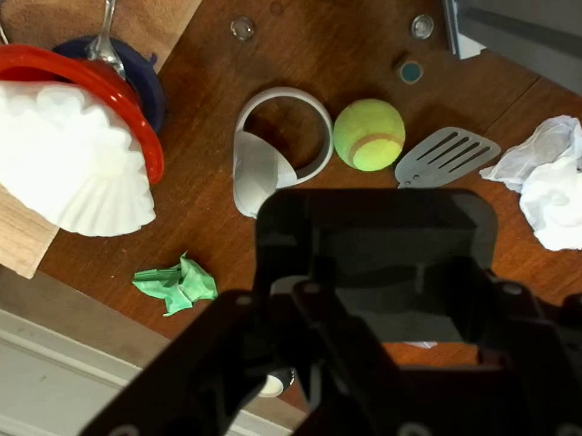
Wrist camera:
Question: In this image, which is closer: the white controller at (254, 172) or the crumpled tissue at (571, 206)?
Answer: the white controller

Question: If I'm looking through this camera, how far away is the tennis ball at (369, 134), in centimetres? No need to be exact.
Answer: 36 cm

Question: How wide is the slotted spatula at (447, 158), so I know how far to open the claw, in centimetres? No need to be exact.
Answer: 9 cm

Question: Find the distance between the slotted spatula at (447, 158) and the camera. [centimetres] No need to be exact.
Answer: 42 cm

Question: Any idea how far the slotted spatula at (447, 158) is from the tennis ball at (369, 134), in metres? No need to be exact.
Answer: 0.10 m

